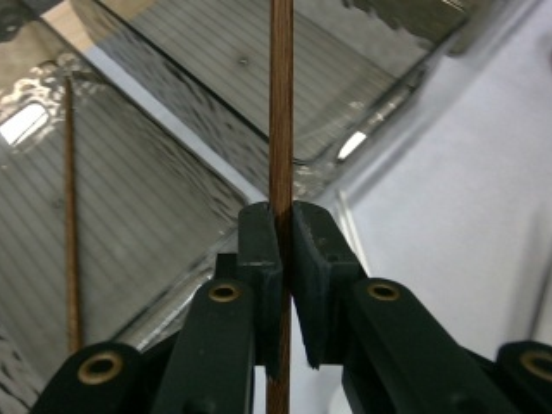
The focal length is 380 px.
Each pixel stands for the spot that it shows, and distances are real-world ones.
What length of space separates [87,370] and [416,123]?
0.954ft

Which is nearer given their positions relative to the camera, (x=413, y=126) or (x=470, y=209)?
(x=470, y=209)

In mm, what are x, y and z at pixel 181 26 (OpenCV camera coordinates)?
(-84, -161, 329)

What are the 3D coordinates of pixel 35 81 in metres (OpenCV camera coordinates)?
(-0.205, -0.107, 0.304)

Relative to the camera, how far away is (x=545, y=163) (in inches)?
11.16

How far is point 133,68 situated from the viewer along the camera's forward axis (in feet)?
0.933

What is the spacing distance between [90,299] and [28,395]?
2.42 inches

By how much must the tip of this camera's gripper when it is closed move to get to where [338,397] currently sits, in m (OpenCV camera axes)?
(0.035, 0.104, 0.107)

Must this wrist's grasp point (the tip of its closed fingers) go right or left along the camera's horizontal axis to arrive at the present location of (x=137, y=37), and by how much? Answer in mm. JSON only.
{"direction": "left", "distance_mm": 90}

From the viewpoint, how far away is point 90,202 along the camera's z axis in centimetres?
26.2

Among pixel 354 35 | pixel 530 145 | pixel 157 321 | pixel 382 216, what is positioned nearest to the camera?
pixel 157 321

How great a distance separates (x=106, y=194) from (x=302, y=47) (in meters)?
0.202

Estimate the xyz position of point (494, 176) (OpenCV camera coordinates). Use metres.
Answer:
(0.156, -0.022, 0.278)

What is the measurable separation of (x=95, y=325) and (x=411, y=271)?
20.6 centimetres

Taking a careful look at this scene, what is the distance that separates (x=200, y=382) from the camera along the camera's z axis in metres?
0.049

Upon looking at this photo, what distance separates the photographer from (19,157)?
276mm

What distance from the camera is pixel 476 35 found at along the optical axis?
315mm

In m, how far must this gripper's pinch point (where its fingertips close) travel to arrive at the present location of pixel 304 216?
0.028

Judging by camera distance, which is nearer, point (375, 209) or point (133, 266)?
point (133, 266)

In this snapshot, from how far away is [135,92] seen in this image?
30.2 cm

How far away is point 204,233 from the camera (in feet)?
0.838

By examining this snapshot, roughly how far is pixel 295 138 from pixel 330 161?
0.242 ft

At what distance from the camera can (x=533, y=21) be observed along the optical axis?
33.8 centimetres

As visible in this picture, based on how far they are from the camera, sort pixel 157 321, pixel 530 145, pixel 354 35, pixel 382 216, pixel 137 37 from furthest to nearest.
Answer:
pixel 354 35
pixel 530 145
pixel 382 216
pixel 137 37
pixel 157 321

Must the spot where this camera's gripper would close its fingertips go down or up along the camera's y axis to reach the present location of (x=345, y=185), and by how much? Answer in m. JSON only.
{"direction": "up", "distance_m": 0.023}

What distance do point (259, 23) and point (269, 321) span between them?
0.320 metres

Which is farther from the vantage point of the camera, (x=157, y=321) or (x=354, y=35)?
(x=354, y=35)
